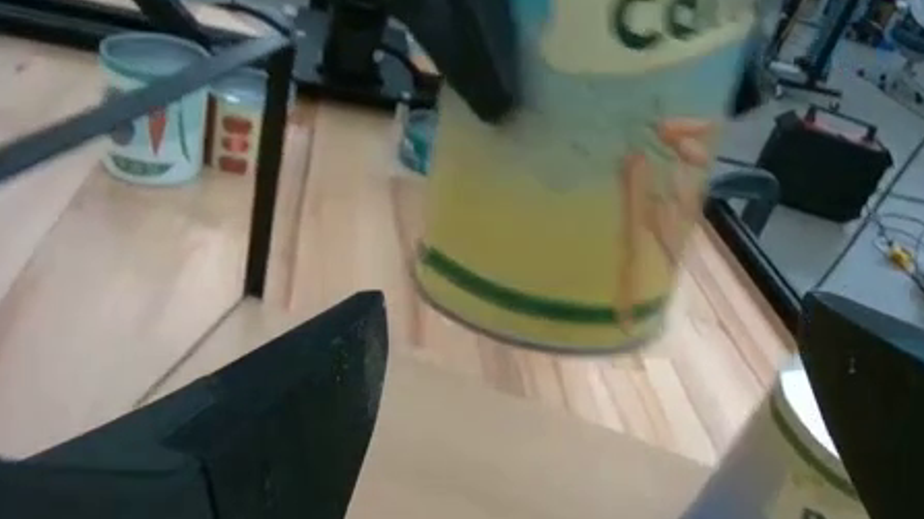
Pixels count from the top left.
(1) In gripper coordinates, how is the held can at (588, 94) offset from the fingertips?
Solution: 0.1 centimeters left, 2.8 centimeters up, 3.9 centimeters forward
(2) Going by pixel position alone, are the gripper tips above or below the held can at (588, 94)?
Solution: Below
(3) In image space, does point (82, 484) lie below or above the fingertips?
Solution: Below
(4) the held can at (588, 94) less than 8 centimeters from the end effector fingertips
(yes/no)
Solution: Yes
